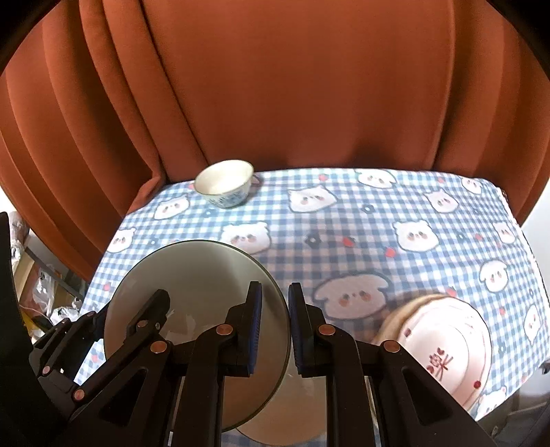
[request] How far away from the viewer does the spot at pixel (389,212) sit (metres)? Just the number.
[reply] 0.394
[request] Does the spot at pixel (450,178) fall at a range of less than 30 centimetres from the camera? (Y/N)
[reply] N
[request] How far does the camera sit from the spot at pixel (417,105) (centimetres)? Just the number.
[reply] 31.8
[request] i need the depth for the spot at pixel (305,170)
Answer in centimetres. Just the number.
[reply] 50.2
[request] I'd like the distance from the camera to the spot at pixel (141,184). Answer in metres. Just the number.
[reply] 0.577
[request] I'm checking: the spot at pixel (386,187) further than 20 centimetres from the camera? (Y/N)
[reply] Y
